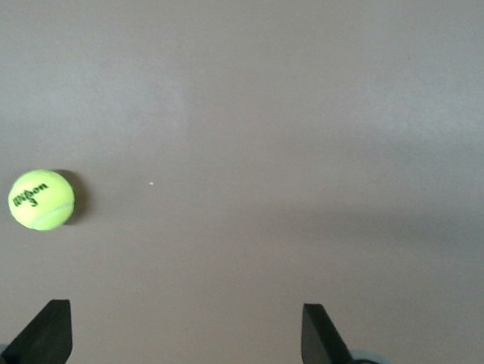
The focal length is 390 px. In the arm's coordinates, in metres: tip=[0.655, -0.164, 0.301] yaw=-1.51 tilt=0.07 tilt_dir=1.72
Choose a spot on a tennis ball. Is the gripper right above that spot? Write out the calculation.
Tennis ball: at (42, 199)
Going straight down, the gripper lands at: (221, 204)
Error right in the picture ≈ -0.190 m
Error up in the picture ≈ 0.017 m
Picture right, in the arm's axes = (cos(yaw), sin(yaw)) = (cos(-1.51), sin(-1.51)) = (0.061, -0.998)
Picture up, in the arm's axes = (-sin(yaw), cos(yaw)) = (0.998, 0.061)
Move = error right × picture right + error up × picture up = -0.190 × (0.061, -0.998) + 0.017 × (0.998, 0.061) = (0.005, 0.191) m
Target = tip + move = (0.655, -0.164) + (0.005, 0.191) = (0.660, 0.027) m
Length of the move = √(0.005² + 0.191²) = 0.191 m
Lined up (within 0.02 m)? 0.191 ≥ 0.02, so no
